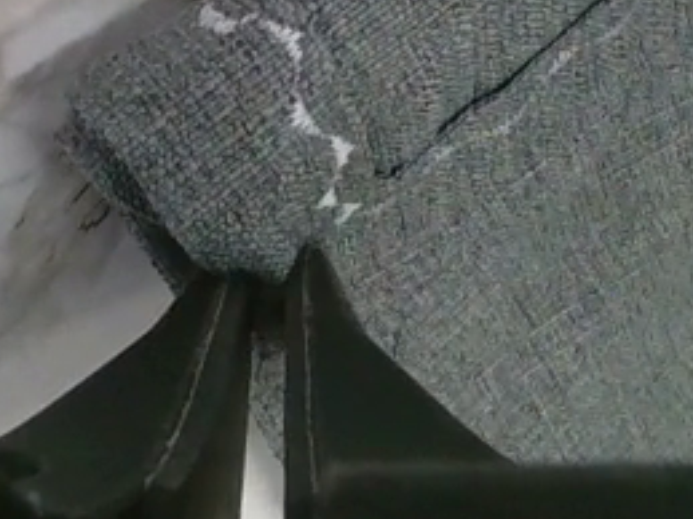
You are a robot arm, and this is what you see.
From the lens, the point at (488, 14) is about 14 cm away.
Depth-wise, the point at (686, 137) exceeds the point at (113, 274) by 3 cm.
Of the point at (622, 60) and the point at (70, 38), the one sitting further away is the point at (622, 60).
